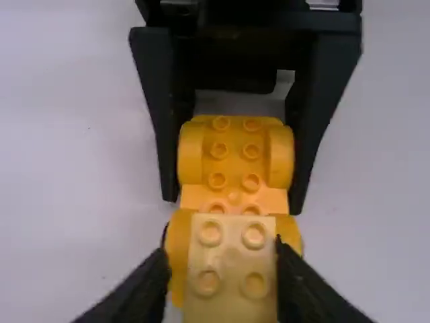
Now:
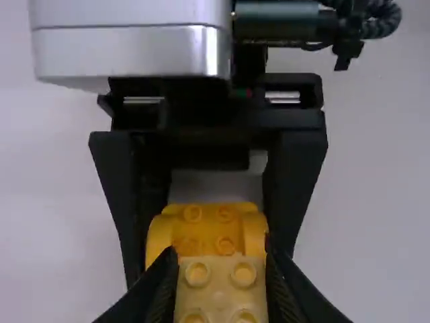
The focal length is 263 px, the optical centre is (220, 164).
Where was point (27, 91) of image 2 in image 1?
[47, 17]
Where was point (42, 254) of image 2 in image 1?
[83, 169]
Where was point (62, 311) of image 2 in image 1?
[107, 217]
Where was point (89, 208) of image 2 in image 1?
[123, 131]
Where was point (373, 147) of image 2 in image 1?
[403, 81]
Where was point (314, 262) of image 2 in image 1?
[340, 183]
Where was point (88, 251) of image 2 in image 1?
[125, 168]
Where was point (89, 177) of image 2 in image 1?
[120, 102]
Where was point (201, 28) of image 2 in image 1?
moved
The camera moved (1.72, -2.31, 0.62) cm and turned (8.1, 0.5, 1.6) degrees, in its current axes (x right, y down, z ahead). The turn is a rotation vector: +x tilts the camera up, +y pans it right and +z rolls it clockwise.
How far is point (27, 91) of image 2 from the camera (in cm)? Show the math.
Same point in image 1: (47, 17)
Lens distortion: small
With the camera's turn undone = (47, 17) rotated by (-8.1, -0.5, -1.6) degrees = (52, 66)
Disparity in x = 52 - 27 = 25 px
Pixels from centre = 52 - 220 = -168 px
Depth = (focal length * move right - pixels from centre * move ahead) / disparity = (263 * 1.72 - (-168) * 0.62) / 25 = (452.36 - (-104.16)) / 25 = 556.52 / 25 = 22.3 cm
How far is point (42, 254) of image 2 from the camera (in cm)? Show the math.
Same point in image 1: (83, 169)
Lens distortion: small
With the camera's turn undone = (83, 169) rotated by (-8.1, -0.5, -1.6) degrees = (79, 211)
Disparity in y = 211 - 254 = -43 px
Pixels from centre = 211 - 164 = 47 px
Depth = (focal length * move down - pixels from centre * move ahead) / disparity = (263 * (-2.31) - 47 * 0.62) / (-43) = (-607.53 - 29.14) / (-43) = -636.67 / (-43) = 14.8 cm
